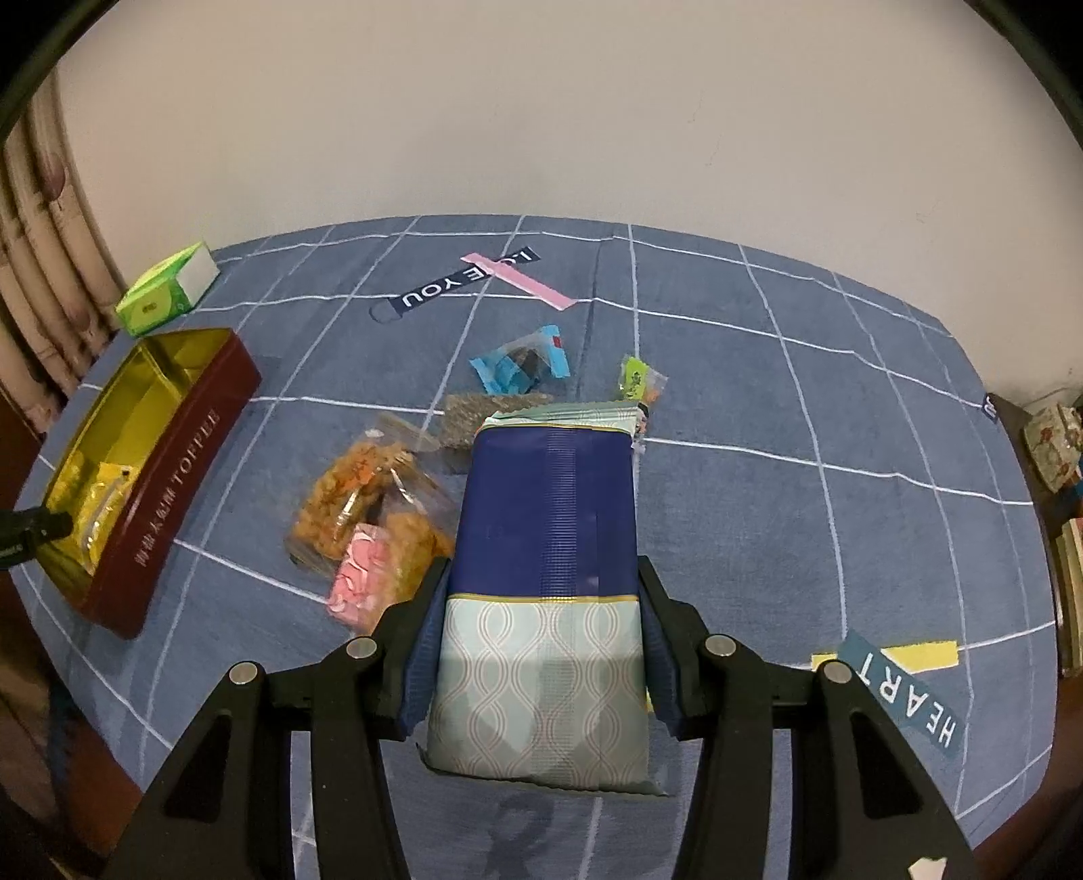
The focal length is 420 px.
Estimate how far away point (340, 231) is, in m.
0.418
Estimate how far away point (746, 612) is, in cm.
17.7
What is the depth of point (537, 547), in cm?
10.9
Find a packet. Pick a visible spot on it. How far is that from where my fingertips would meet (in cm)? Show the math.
Where the fingertips would meet: pixel (543, 574), depth ~ 12.9 cm
Packet: pixel (513, 367), depth ~ 24.0 cm
Forward = object depth - fingertip depth = 24.0 - 12.9 = 11.1 cm
Right of the fingertips ~ -1.7 cm
Down from the fingertips ~ -9.0 cm
Total distance = sqrt(forward**2 + right**2 + down**2) = sqrt(11.1**2 + (-1.7)**2 + (-9.0)**2) = 14.4 cm
